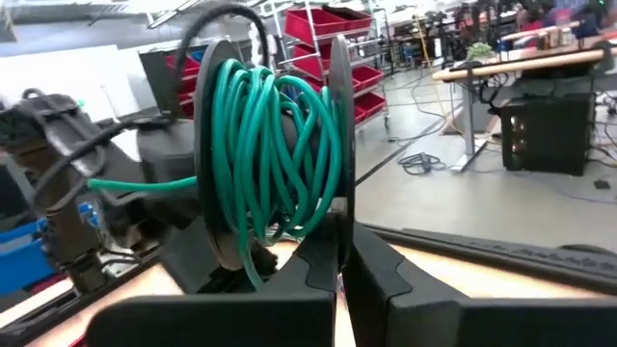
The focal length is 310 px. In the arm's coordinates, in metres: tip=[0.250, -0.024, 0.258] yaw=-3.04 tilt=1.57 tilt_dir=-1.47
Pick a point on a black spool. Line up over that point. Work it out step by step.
Black spool: at (343, 116)
Where the gripper would land: (340, 228)
Gap right in the image ≈ 0.010 m
Gap up in the image ≈ -0.010 m (measured parallel to the ground, though from here the point appears above the landing spot)
Image right, in the arm's axes = (cos(yaw), sin(yaw)) = (cos(-3.04), sin(-3.04)) = (-0.995, -0.101)
Image up, in the arm's axes = (-sin(yaw), cos(yaw)) = (0.101, -0.995)
Move = gap right × image right + gap up × image up = 0.010 × (-0.995, -0.101) + (-0.010) × (0.101, -0.995) = (-0.011, 0.009) m
New position = tip + move = (0.250, -0.024) + (-0.011, 0.009) = (0.239, -0.015) m
Distance to move = √((-0.011)² + 0.009²) = 0.014 m
Lined up to begin with (within 0.02 m)? 0.014 < 0.02, so yes
